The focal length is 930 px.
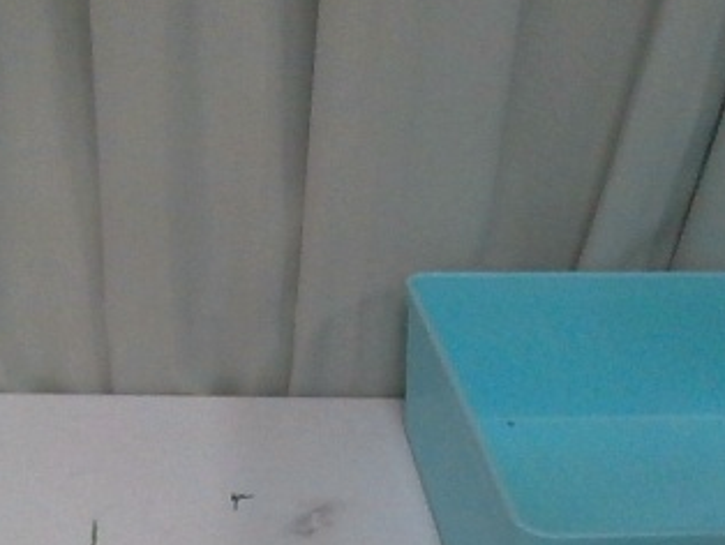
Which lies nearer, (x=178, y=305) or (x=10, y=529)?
(x=10, y=529)

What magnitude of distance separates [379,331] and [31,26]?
268mm

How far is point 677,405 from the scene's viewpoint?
2.018 ft

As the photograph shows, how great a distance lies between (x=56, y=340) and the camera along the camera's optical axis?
565mm

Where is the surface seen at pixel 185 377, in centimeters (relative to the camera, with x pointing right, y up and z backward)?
(-11.5, -6.8, -59.1)

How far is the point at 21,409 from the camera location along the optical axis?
568 mm

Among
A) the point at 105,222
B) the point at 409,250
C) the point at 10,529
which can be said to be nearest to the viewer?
the point at 10,529

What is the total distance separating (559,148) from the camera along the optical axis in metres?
0.551

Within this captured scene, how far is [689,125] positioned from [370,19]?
0.189 metres

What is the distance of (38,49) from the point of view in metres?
0.477

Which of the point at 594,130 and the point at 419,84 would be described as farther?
the point at 594,130

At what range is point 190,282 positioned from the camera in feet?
1.814

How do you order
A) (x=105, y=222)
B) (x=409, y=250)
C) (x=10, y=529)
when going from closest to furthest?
(x=10, y=529)
(x=105, y=222)
(x=409, y=250)

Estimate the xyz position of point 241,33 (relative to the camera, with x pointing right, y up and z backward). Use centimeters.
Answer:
(-6.3, 12.1, -48.3)

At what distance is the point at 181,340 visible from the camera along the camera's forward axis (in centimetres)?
57.4

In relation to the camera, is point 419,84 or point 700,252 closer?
point 419,84

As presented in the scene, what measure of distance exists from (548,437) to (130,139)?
309 mm

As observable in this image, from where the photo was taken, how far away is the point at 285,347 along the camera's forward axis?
59.0cm

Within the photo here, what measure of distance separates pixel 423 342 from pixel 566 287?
11.1cm

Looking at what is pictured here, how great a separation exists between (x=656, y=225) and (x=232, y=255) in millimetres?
249

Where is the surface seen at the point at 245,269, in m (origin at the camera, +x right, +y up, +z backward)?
(-0.071, 0.002, -0.555)

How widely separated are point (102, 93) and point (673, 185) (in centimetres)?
32.4

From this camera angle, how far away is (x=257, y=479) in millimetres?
524
